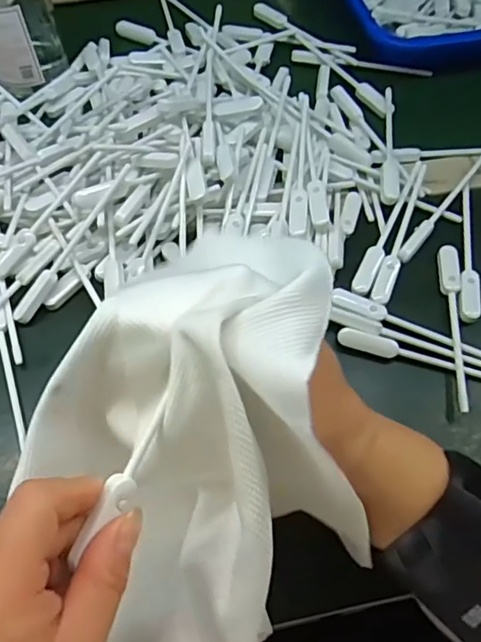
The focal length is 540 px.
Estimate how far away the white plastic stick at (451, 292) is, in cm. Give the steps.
Edges: (446, 245), (466, 413)
True span ≈ 12.7 cm
Span in pixels = √((466 − 446)² + (413 − 245)²) = 169 px
Depth = focal length × true span ÷ span in pixels = 540 × 12.7 ÷ 169 = 40.6 cm
